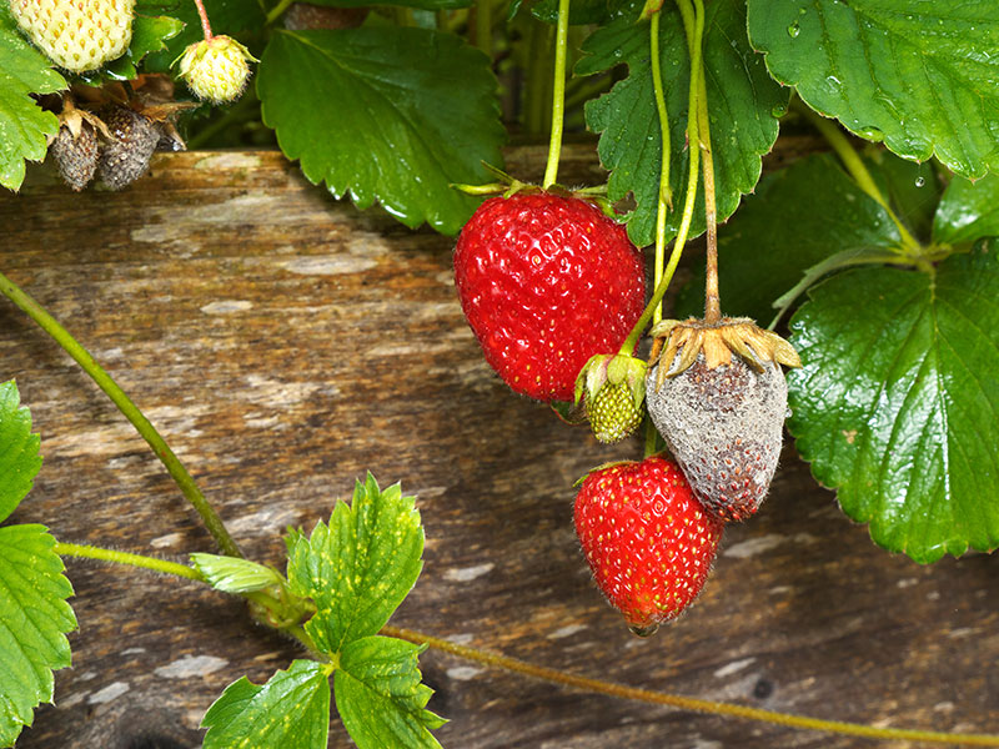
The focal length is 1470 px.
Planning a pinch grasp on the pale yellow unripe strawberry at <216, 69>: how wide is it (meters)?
I'd estimate 0.015 meters.
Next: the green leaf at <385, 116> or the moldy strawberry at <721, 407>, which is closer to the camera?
Should be the moldy strawberry.
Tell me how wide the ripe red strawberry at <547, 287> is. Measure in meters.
Approximately 0.036 meters.
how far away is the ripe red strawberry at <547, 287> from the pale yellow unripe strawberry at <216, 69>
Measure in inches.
It's about 3.1 inches.
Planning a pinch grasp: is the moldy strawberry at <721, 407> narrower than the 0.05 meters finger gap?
Yes
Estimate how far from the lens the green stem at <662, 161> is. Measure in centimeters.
Looks like 29.5 centimeters.
